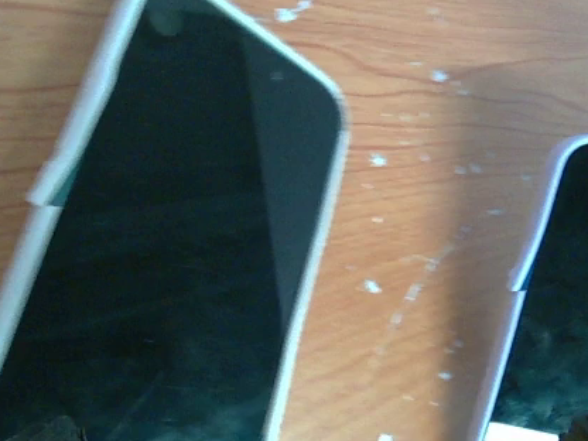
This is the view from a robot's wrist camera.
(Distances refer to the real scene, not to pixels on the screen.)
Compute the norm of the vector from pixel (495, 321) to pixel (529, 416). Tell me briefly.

Around 50 mm.

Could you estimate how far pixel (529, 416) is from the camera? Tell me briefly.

About 206 mm from the camera.

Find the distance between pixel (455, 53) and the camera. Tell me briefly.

Roughly 241 mm.

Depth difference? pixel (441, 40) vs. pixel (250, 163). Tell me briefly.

by 83 mm

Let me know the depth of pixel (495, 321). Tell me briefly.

Estimated at 247 mm.

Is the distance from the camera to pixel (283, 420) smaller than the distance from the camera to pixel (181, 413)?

nope

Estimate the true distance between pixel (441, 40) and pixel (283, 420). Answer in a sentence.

They're about 167 mm apart.

